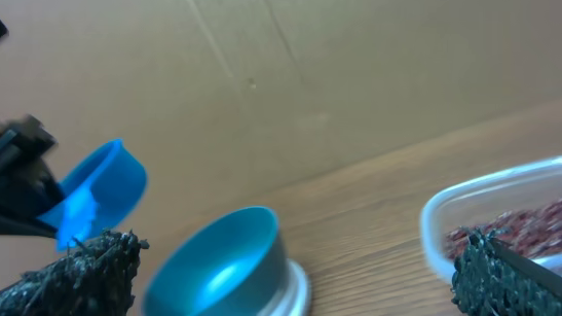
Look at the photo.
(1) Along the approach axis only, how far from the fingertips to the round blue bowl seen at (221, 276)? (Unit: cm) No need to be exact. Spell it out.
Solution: twenty-four centimetres
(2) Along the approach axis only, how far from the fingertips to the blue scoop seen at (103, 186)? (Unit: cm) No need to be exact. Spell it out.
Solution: fifteen centimetres
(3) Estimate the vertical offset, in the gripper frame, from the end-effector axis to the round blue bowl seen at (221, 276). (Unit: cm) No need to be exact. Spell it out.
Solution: twenty-eight centimetres down
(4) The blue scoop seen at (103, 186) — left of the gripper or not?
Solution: yes
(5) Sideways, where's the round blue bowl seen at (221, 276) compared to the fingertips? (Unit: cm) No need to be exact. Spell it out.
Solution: eleven centimetres to the left
